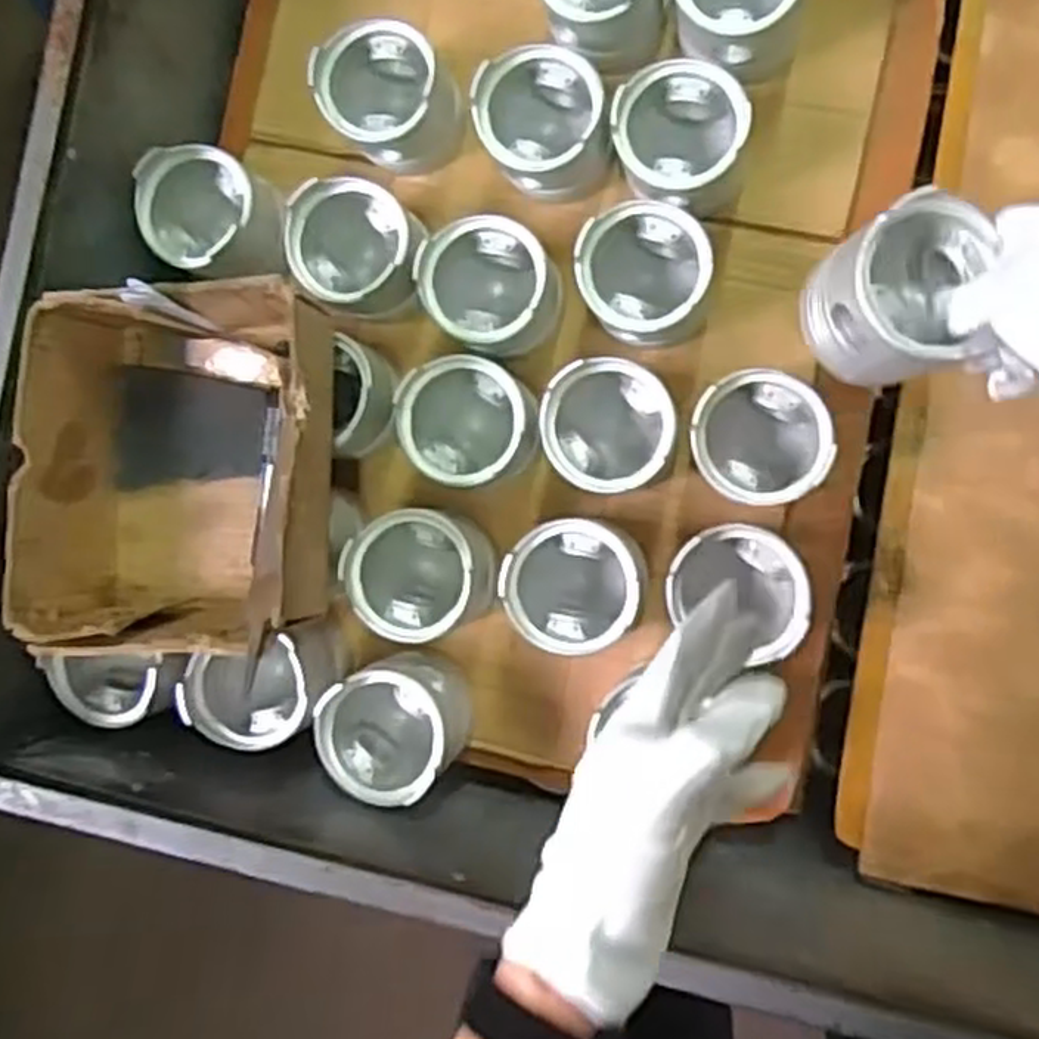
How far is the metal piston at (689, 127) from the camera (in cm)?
68.4
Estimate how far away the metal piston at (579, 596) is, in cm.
67.9
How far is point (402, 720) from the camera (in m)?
0.648
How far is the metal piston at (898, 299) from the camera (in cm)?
53.7
